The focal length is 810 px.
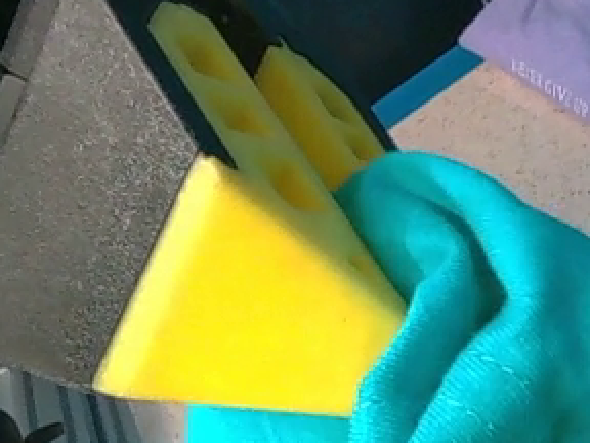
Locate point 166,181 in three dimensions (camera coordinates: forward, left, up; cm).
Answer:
(9.7, 1.5, 0.5)

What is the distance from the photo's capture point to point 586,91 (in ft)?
1.864

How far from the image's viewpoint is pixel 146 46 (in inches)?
4.05

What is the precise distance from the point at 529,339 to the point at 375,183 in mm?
35

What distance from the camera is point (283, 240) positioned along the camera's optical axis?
97mm

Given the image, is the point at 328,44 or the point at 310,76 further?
the point at 328,44

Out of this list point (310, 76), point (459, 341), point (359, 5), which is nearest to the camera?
point (459, 341)

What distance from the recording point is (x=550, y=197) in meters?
0.546

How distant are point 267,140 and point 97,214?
0.081 ft

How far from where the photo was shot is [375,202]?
0.379ft

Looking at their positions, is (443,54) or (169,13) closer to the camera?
(169,13)

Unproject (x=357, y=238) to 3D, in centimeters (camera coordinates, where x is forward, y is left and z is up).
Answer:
(11.1, -0.9, -0.2)

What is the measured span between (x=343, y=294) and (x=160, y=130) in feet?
0.097

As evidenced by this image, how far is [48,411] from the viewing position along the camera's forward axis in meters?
0.653

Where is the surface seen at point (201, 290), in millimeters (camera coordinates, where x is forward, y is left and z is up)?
(98, 11, -8)

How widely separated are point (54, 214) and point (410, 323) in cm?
4.8

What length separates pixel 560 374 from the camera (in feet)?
0.314

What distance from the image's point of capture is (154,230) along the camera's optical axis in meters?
0.098

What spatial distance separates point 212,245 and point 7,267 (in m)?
0.033

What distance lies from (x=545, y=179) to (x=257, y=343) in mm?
500

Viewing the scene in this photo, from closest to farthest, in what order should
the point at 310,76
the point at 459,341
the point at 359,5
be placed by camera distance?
1. the point at 459,341
2. the point at 310,76
3. the point at 359,5

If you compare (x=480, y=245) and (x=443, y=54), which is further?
(x=443, y=54)

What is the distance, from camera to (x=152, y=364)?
100mm
